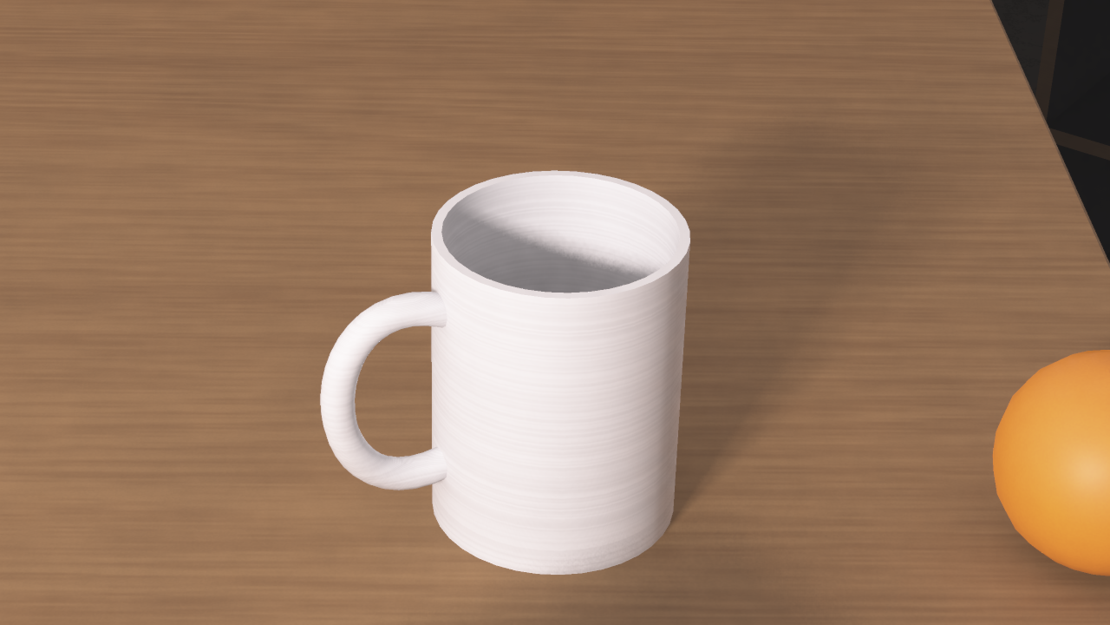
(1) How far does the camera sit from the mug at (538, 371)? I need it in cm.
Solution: approximately 66.0 cm
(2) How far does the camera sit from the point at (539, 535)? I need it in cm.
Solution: approximately 68.9 cm
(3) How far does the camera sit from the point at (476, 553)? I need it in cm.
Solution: approximately 70.2 cm
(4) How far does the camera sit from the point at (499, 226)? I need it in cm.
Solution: approximately 71.2 cm
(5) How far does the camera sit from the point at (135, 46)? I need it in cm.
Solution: approximately 100.5 cm
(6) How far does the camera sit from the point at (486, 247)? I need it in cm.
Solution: approximately 71.2 cm
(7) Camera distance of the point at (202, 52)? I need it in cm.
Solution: approximately 100.1 cm
